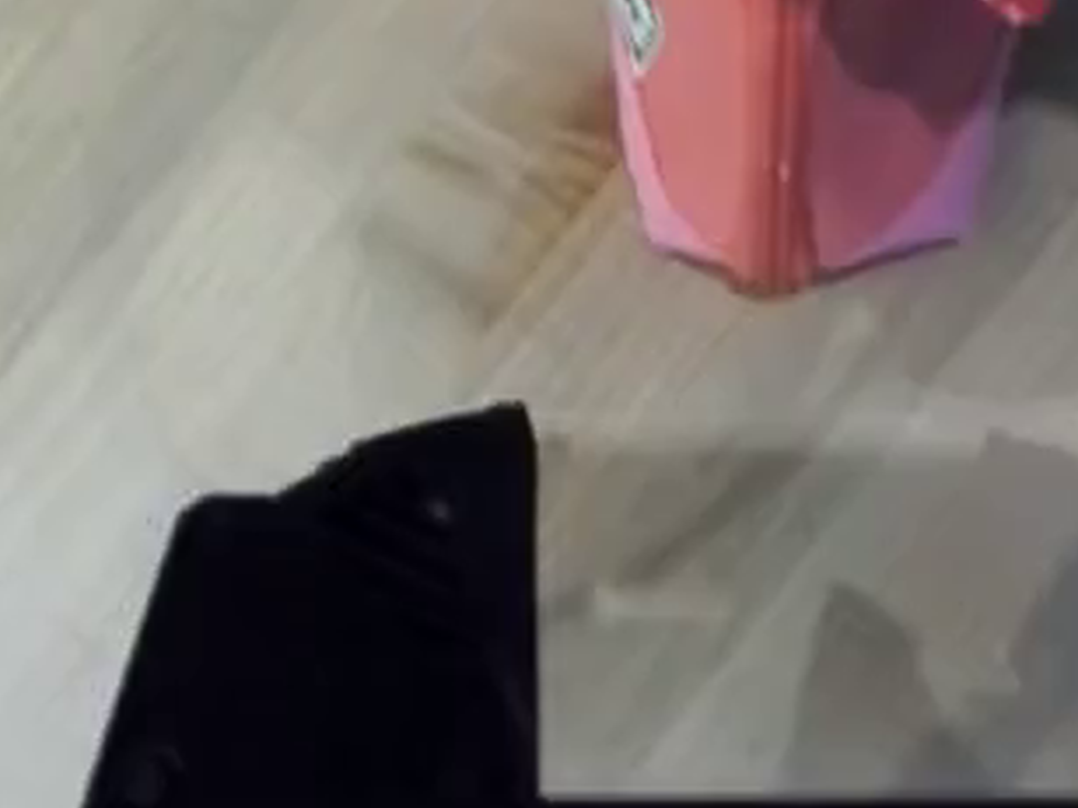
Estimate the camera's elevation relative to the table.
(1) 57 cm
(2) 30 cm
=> (2) 30 cm
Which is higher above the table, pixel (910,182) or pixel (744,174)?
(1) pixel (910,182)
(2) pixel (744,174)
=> (2) pixel (744,174)
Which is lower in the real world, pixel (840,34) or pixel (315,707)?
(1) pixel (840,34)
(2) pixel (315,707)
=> (1) pixel (840,34)
